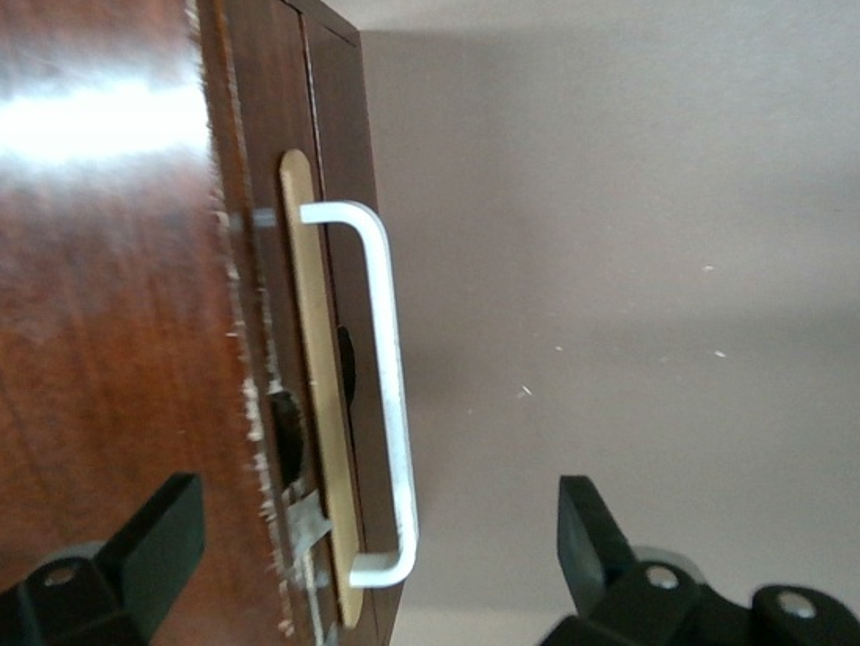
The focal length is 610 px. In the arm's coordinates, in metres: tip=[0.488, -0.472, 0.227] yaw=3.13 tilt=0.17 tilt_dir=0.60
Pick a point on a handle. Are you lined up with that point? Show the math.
Handle: pixel (387, 377)
Spot straight below the gripper: (453, 305)
Gap right in the image ~ -0.012 m
Gap up in the image ~ 0.009 m, ignoring height (the point only appears below the landing spot because of the viewpoint)
Image right, in the arm's axes = (cos(yaw), sin(yaw)) = (cos(3.13), sin(3.13)) = (-1.000, 0.012)
Image up, in the arm's axes = (-sin(yaw), cos(yaw)) = (-0.012, -1.000)
Move = gap right * image right + gap up * image up = -0.012 * (-1.000, 0.012) + 0.009 * (-0.012, -1.000) = (0.012, -0.009) m
Target = tip + move = (0.488, -0.472) + (0.012, -0.009) = (0.500, -0.481) m
Length of the move = sqrt(0.012**2 + (-0.009)**2) = 0.015 m
Lined up (within 0.02 m)? 0.015 < 0.02, so yes
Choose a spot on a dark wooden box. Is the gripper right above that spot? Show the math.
Dark wooden box: pixel (68, 288)
Spot straight below the gripper: (453, 305)
Gap right in the image ~ -0.104 m
Gap up in the image ~ 0.055 m
Image right, in the arm's axes = (cos(yaw), sin(yaw)) = (cos(3.13), sin(3.13)) = (-1.000, 0.012)
Image up, in the arm's axes = (-sin(yaw), cos(yaw)) = (-0.012, -1.000)
Move = gap right * image right + gap up * image up = -0.104 * (-1.000, 0.012) + 0.055 * (-0.012, -1.000) = (0.103, -0.056) m
Target = tip + move = (0.488, -0.472) + (0.103, -0.056) = (0.591, -0.528) m
Length of the move = sqrt(0.103**2 + (-0.056)**2) = 0.117 m
Lined up (within 0.02 m)? 0.117 >= 0.02, so no
